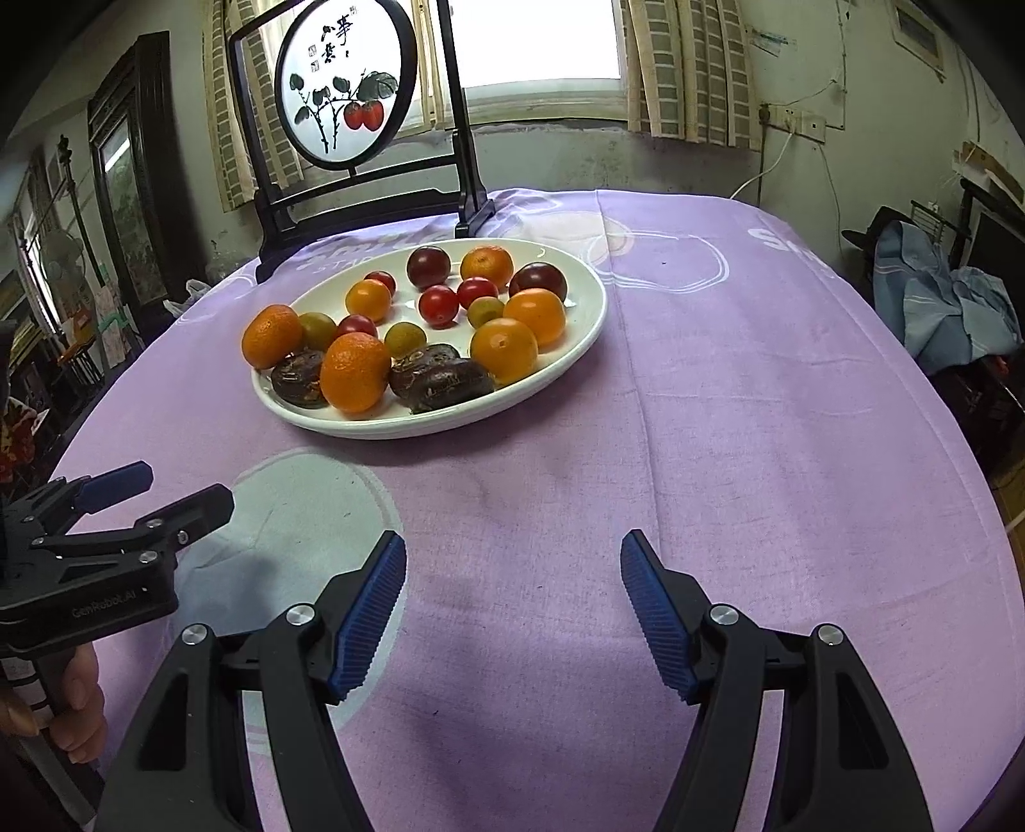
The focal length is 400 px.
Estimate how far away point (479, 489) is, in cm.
18.3
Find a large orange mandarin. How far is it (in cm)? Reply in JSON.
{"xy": [357, 362], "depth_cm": 19.3}
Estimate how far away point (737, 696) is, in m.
0.050
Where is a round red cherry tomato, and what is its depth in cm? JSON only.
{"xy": [475, 287], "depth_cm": 27.5}
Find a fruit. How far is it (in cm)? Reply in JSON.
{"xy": [272, 336], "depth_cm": 20.8}
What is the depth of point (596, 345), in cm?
25.3
